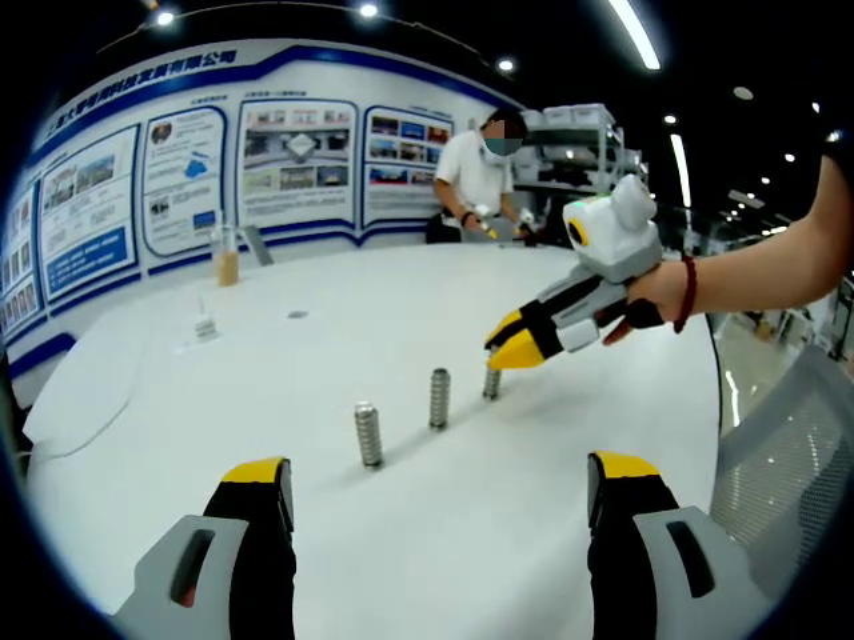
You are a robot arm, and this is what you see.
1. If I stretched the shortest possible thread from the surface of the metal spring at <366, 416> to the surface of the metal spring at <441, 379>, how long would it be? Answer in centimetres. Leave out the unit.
5.6
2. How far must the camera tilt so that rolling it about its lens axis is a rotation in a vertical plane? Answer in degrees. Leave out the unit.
23
